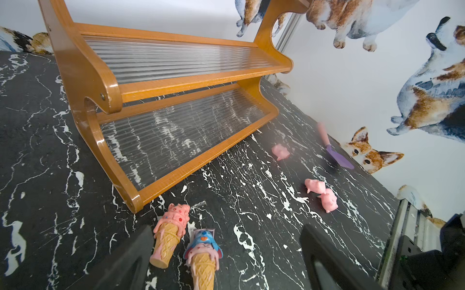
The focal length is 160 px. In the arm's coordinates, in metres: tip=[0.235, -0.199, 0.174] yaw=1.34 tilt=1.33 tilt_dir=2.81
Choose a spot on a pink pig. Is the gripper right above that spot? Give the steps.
Pink pig: pixel (328, 198)
Spot straight below the gripper: (176, 287)
Error right in the picture ≈ 0.302 m
Error up in the picture ≈ 0.158 m
Picture right, in the arm's axes = (cos(yaw), sin(yaw)) = (cos(1.34), sin(1.34)) = (0.229, 0.973)
Picture up, in the arm's axes = (-sin(yaw), cos(yaw)) = (-0.973, 0.229)
Move = error right × picture right + error up × picture up = 0.302 × (0.229, 0.973) + 0.158 × (-0.973, 0.229) = (-0.085, 0.330) m
New position = tip + move = (0.235, -0.199) + (-0.085, 0.330) = (0.150, 0.131) m
Distance to move = √((-0.085)² + 0.330²) = 0.341 m
Lined up (within 0.02 m)? 0.341 ≥ 0.02, so no
